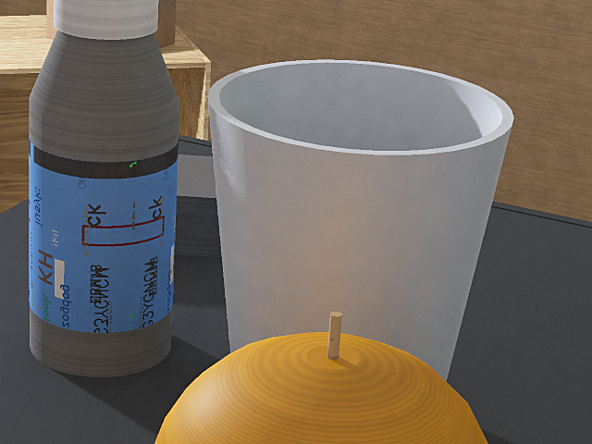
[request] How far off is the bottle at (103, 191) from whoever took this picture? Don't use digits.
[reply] Forty-five centimetres.
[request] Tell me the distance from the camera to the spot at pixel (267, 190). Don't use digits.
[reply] Thirty-nine centimetres.
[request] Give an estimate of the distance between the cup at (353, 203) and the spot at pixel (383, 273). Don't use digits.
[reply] Two centimetres.
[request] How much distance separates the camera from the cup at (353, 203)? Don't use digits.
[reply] Thirty-eight centimetres.
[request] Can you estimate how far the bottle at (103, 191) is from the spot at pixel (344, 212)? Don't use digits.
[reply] Nine centimetres.
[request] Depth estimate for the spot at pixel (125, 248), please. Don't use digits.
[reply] Forty-six centimetres.
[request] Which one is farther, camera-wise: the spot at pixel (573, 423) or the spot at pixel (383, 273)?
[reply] The spot at pixel (573, 423).
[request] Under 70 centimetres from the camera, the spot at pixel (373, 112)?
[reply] Yes.
